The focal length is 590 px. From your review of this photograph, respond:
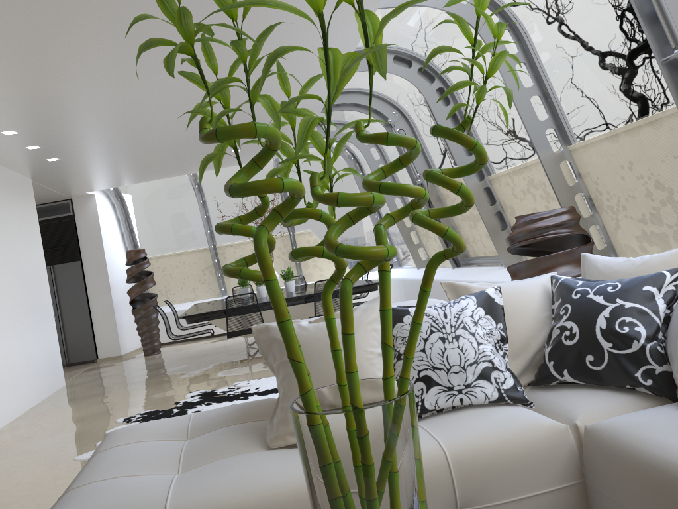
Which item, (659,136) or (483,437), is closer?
(483,437)

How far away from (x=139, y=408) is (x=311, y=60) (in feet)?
12.1

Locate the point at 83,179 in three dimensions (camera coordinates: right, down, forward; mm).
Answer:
(-3819, -1122, 8763)

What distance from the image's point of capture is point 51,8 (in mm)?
3524

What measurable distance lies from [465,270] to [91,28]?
5.09 meters

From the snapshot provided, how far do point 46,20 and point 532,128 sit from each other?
143 inches

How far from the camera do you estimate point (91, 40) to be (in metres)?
4.06

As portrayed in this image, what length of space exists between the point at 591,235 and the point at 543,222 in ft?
4.65

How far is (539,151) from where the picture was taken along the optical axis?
4845mm

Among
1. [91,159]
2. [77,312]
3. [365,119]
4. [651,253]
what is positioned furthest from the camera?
[77,312]

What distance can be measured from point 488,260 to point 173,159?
15.1ft

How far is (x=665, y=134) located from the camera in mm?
3834

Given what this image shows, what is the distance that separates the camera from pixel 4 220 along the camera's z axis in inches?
273

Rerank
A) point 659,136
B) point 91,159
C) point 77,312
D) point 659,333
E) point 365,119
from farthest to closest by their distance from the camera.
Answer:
1. point 77,312
2. point 91,159
3. point 659,136
4. point 659,333
5. point 365,119

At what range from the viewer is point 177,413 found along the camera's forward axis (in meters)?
5.21

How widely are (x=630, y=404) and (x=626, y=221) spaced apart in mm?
2863

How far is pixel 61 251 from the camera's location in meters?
10.3

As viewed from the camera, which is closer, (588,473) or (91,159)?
(588,473)

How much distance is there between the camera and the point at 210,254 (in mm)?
11129

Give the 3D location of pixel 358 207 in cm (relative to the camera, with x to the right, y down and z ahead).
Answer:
(3, -7, 84)

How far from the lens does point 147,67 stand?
4.72 meters

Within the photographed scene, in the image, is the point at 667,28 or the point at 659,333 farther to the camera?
the point at 667,28

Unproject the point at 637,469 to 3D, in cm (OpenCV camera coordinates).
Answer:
(88, 63, 173)
